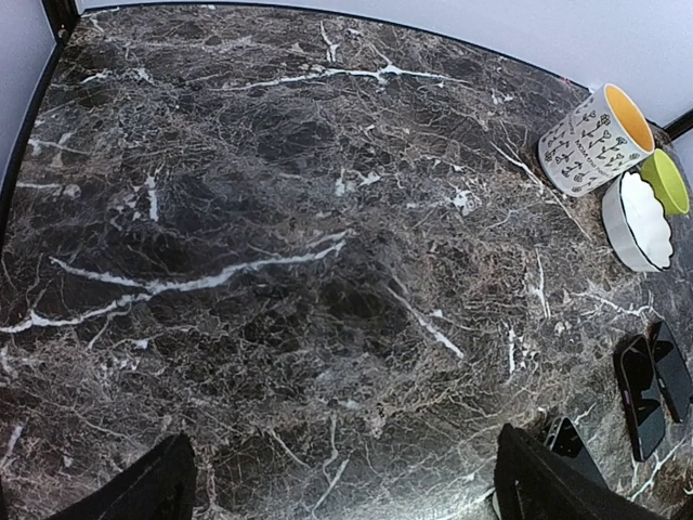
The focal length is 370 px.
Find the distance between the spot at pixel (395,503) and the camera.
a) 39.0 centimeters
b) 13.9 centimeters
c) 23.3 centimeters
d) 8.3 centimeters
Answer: c
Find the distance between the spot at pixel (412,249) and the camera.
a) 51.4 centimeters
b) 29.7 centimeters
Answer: b
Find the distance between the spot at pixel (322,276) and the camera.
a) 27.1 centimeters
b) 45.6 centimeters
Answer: a
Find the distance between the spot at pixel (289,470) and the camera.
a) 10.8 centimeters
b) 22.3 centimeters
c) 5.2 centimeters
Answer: b
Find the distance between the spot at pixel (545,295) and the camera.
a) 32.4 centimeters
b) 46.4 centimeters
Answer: a
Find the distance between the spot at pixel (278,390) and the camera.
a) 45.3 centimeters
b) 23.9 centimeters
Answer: b
